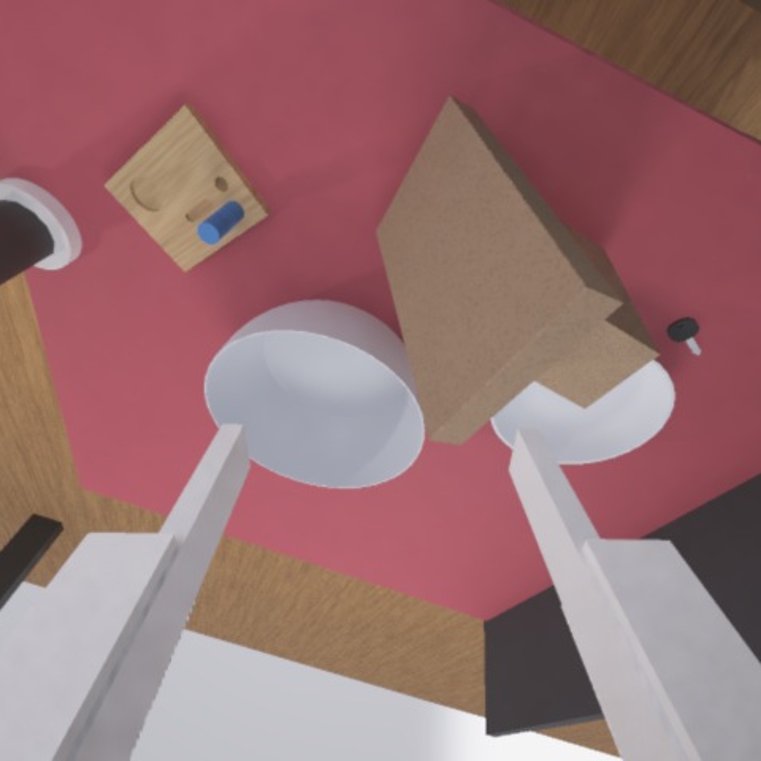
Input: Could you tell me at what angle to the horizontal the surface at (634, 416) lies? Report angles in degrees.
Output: 45 deg
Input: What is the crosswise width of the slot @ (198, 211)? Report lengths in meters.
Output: 0.009 m
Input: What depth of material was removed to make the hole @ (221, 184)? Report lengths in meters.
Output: 0.008 m
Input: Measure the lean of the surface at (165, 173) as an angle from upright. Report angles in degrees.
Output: 90 deg
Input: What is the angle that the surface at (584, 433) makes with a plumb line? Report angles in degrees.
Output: 51 deg
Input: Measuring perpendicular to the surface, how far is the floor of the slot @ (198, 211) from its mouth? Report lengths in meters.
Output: 0.005 m
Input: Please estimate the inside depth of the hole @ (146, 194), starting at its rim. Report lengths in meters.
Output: 0.005 m
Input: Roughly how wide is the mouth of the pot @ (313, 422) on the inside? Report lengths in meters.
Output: 0.229 m
